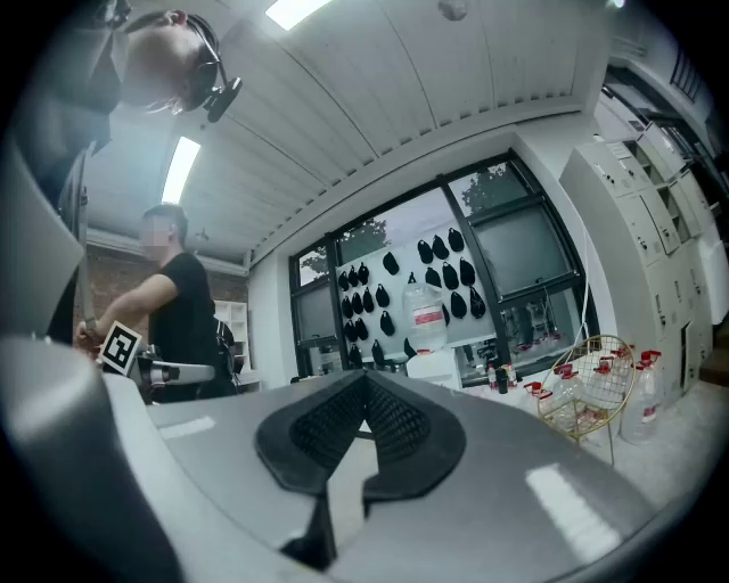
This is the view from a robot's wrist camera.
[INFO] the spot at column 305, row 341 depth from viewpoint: 2.42 m
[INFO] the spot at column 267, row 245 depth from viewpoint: 2.71 m
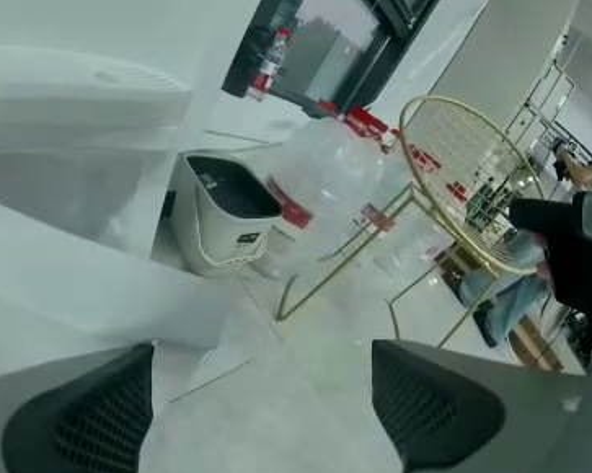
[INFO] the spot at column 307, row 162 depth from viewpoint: 0.58 m
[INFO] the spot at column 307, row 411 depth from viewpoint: 0.49 m
